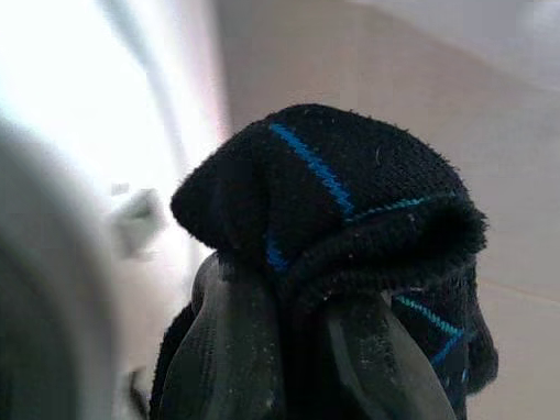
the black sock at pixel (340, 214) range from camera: 6.9 centimeters
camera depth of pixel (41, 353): 19.6 centimeters
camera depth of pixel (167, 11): 19.5 centimeters
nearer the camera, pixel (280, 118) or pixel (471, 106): Pixel (280, 118)
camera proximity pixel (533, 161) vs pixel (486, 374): Pixel (486, 374)
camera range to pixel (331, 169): 7.0 centimeters
